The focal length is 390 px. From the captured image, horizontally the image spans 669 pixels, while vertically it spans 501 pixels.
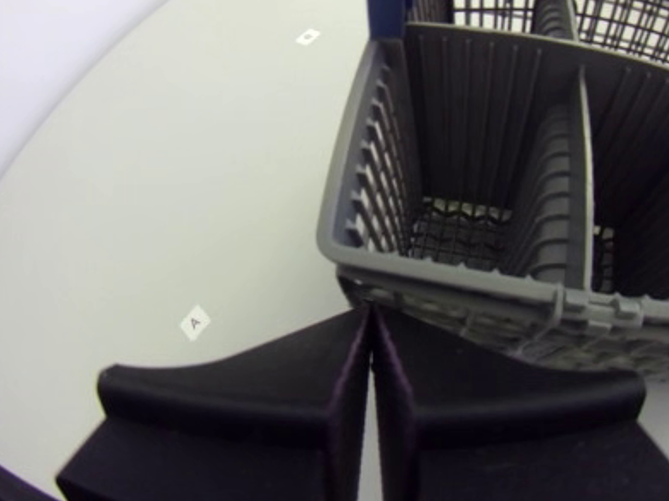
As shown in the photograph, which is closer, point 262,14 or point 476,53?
point 476,53

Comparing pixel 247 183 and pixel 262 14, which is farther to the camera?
pixel 262 14

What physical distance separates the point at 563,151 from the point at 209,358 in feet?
0.643

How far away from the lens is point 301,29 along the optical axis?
29.0cm

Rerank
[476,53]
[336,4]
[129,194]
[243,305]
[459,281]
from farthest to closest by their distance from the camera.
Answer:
[336,4], [129,194], [243,305], [476,53], [459,281]

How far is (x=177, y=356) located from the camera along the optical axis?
21.0 centimetres

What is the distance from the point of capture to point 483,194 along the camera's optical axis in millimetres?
167

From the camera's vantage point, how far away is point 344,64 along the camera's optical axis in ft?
0.857

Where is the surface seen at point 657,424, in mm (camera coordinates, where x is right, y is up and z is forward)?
(158, -95, 130)

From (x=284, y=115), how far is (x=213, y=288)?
126 mm

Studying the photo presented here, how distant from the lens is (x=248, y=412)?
42 millimetres

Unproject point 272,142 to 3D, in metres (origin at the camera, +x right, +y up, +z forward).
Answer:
(-0.042, 0.071, 0.248)

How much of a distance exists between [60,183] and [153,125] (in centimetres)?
12.0

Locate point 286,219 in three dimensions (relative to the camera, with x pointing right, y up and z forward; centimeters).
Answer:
(-2.8, 1.8, 22.4)

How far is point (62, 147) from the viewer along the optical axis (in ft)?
1.063

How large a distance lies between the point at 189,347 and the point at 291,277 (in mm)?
75

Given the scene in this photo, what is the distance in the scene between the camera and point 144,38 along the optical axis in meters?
0.361

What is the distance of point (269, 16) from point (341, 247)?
0.323 m

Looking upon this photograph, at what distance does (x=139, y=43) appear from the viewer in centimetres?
35.8

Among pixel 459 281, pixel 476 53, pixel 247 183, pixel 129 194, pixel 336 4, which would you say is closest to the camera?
pixel 459 281

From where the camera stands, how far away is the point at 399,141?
126 mm

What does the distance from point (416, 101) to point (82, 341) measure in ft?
0.864
